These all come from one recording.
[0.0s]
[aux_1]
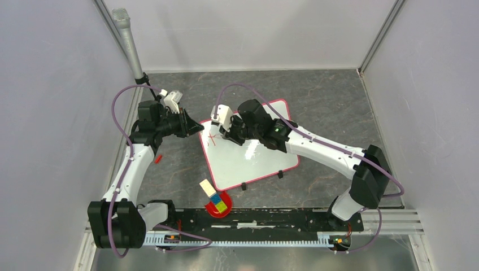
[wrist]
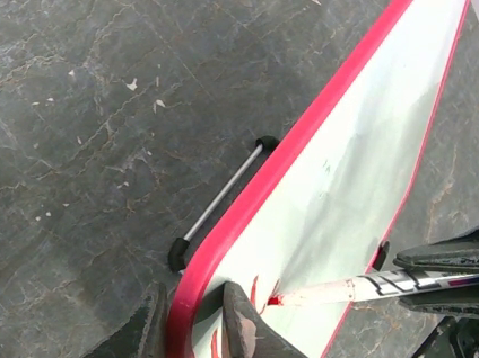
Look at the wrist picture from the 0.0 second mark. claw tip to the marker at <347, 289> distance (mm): 75
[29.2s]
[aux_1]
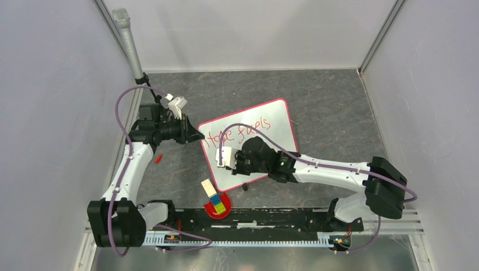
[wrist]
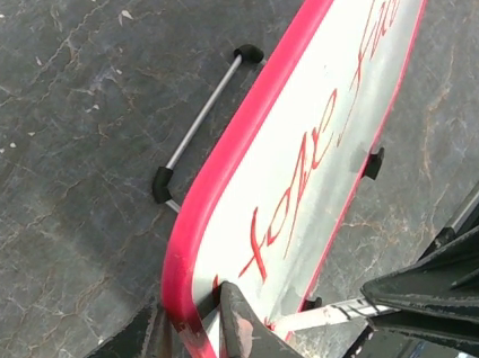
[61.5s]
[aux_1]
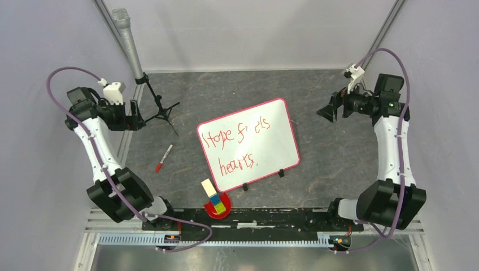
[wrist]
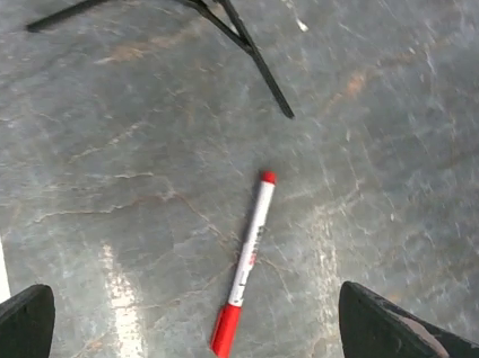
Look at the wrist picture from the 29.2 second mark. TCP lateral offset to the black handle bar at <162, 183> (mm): left: 23
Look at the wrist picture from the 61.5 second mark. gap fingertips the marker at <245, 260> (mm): 210
